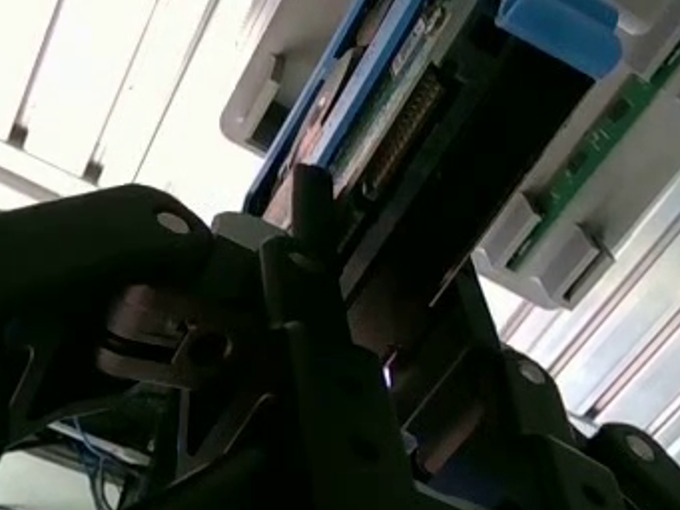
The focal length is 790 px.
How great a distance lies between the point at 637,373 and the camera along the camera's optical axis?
45.9 cm

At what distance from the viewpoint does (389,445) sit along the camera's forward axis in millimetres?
86

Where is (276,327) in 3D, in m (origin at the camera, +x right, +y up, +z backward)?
(-0.008, -0.009, -0.102)

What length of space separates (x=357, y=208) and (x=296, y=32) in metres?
0.246

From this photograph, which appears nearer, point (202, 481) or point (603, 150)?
point (202, 481)

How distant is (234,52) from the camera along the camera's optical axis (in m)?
0.375

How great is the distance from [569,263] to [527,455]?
1.022ft

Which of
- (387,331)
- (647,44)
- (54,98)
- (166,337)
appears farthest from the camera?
(54,98)

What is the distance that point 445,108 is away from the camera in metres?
0.128

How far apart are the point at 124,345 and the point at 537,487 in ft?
0.187

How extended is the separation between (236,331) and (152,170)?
30.5 cm

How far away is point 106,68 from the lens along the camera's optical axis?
0.377 metres

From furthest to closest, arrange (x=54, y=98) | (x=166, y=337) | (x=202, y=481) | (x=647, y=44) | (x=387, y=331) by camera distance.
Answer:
(x=54, y=98) > (x=647, y=44) > (x=387, y=331) > (x=166, y=337) > (x=202, y=481)

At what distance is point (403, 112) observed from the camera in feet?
0.447

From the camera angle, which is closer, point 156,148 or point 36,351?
point 36,351

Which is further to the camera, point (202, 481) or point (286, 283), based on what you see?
point (286, 283)

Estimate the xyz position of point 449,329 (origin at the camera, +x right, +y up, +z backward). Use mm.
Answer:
(18, -12, -131)

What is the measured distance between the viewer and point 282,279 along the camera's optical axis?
0.111m

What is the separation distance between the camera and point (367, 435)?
8.6 centimetres

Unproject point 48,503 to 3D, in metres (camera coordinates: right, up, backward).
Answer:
(-0.545, -0.465, -1.429)

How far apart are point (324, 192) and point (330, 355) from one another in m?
0.054

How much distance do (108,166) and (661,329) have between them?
0.313 m

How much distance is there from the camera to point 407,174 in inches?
5.15
